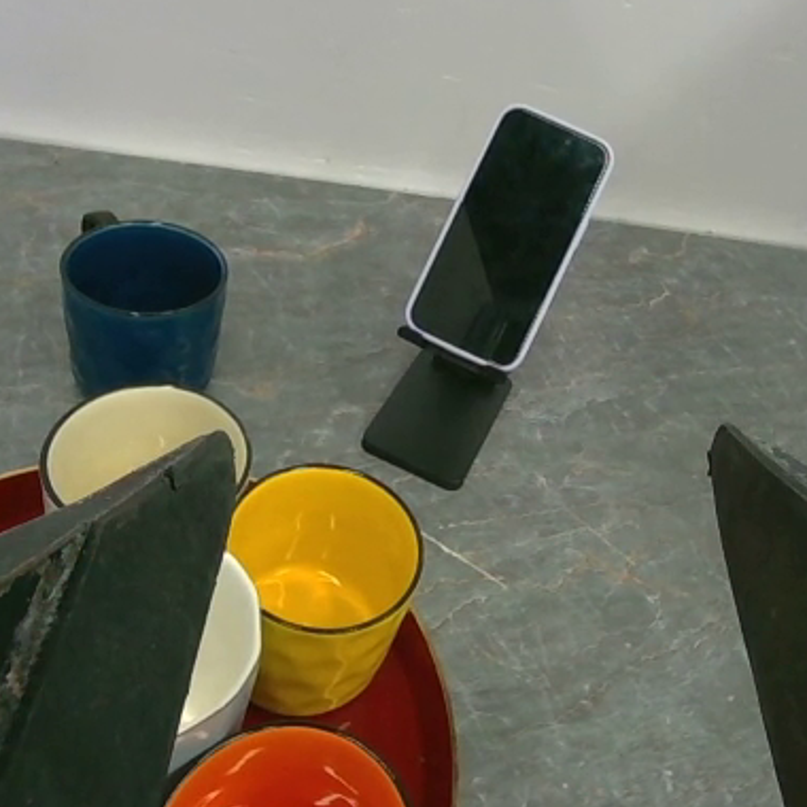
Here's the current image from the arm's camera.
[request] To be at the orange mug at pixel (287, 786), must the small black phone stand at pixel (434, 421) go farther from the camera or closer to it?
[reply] closer
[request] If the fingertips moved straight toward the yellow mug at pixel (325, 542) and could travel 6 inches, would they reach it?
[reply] no
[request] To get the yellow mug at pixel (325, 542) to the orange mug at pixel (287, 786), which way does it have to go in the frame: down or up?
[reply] down
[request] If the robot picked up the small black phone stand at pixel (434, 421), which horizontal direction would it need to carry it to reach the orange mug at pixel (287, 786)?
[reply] left
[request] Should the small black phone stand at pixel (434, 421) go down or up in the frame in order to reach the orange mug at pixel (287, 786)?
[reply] down
